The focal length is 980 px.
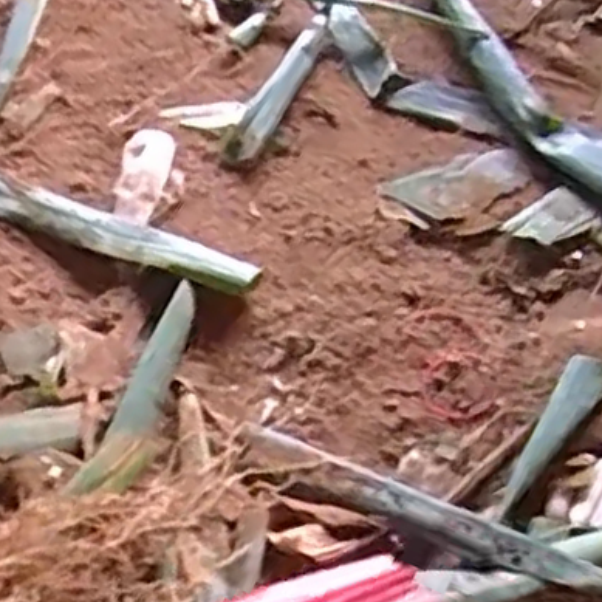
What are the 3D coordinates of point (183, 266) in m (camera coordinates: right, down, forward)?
(-0.060, -0.018, 0.505)

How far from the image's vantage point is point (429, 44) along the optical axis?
0.60 m

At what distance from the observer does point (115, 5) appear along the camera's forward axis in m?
0.62

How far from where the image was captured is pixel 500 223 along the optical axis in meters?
0.54

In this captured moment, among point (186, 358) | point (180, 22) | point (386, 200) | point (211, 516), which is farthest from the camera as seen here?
point (180, 22)

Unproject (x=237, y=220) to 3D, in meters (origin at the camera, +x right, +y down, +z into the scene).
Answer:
(-0.035, -0.044, 0.538)

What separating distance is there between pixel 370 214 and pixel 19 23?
0.25m

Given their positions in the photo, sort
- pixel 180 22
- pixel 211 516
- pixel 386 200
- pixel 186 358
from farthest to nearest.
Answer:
1. pixel 180 22
2. pixel 386 200
3. pixel 186 358
4. pixel 211 516

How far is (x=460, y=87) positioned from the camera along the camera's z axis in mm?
589

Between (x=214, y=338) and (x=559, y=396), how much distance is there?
0.17 metres

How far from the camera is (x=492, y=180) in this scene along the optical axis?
55.7cm

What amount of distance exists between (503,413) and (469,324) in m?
0.05

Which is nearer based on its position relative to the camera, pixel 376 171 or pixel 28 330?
pixel 28 330

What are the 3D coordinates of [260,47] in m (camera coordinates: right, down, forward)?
(-0.025, -0.157, 0.602)

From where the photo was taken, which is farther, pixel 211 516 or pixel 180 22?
pixel 180 22

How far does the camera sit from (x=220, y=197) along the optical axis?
1.789ft

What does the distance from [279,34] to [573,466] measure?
316mm

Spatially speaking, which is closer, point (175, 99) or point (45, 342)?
point (45, 342)

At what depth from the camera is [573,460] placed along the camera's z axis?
1.518ft

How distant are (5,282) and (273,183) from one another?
0.15 m

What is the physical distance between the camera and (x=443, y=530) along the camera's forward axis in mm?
437

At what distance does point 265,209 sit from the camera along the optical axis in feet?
1.78
